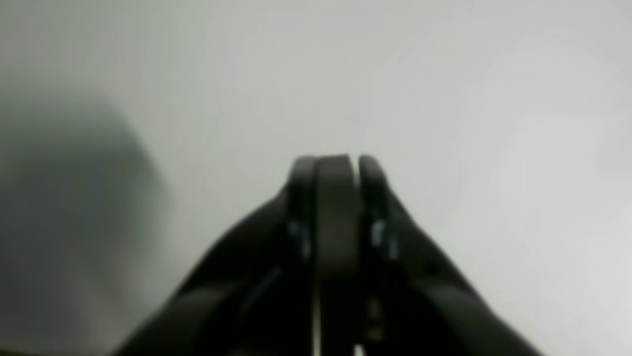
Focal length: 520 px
Pixel (404,37) is how far from the camera in millimetres? Just the number.
Answer:
186
Pixel (476,280) is how far from pixel (150,60) in millimetres? Just the number.
Answer:
141
How far into the scene is pixel (456,172), counting from the camera in millimetres? Just the number.
Answer:
179
Range to pixel (187,244) in millimetres? Just the number.
Answer:
188
From the camera, how far is pixel (94,150) in millimetres? Just the number.
Answer:
197
How far off is pixel (474,51) from whoever took this picture in millimetres? Just the number.
Answer:
182
Depth reading at pixel (476,280) in millimetres? Just the number.
Answer:
175
how far is pixel (474,51) from pixel (456,172) in real life
(Unit: millimetres) Just the number.
Answer:
43
